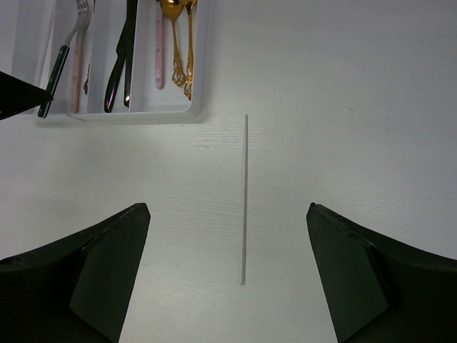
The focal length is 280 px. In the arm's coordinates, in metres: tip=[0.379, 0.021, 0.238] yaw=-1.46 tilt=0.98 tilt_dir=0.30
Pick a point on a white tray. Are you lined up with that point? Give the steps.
White tray: at (151, 103)
Spot straight below the gripper: (278, 202)
Offset right in the image ≈ -0.191 m
Offset up in the image ≈ 0.154 m
Image right, in the arm's axes = (cos(yaw), sin(yaw)) = (cos(-1.46), sin(-1.46)) = (0.111, -0.994)
Image up, in the arm's axes = (-sin(yaw), cos(yaw)) = (0.994, 0.111)
Move = offset right · image right + offset up · image up = -0.191 · (0.111, -0.994) + 0.154 · (0.994, 0.111) = (0.132, 0.207) m
Target = tip + move = (0.379, 0.021) + (0.132, 0.207) = (0.511, 0.228) m
Length of the move = √(0.132² + 0.207²) = 0.246 m
Lined up (within 0.02 m)? 0.246 ≥ 0.02, so no
